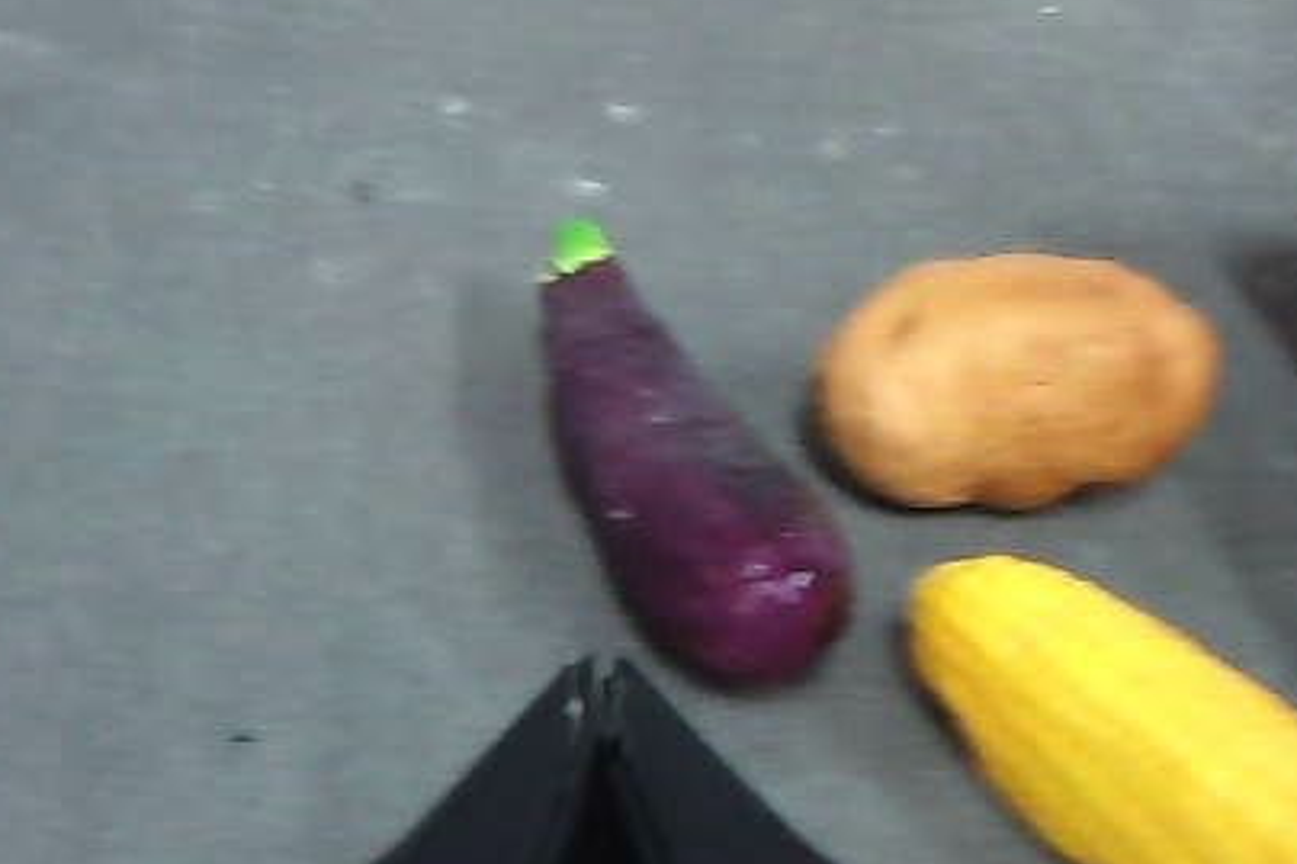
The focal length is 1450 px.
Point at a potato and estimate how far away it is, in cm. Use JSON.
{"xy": [1000, 380], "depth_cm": 33.1}
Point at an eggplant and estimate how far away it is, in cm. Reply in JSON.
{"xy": [720, 554], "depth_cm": 28.0}
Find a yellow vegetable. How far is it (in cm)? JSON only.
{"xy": [1234, 827], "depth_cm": 23.0}
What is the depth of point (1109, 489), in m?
0.370
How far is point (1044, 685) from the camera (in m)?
0.261
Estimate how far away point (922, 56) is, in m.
0.637
